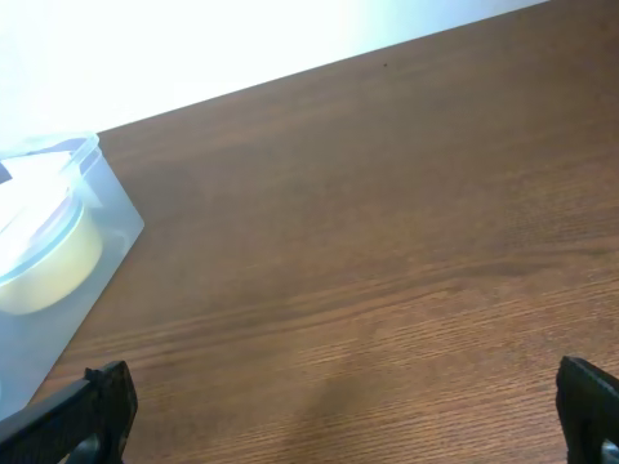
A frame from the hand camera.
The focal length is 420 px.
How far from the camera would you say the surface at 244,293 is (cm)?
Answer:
31.7 centimeters
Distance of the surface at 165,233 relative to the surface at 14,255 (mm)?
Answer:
133 millimeters
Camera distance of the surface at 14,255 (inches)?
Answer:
10.9 inches
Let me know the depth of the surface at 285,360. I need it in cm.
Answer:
26.6 centimeters
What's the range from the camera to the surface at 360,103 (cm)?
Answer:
47.7 centimeters
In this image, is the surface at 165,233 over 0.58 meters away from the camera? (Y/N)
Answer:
N
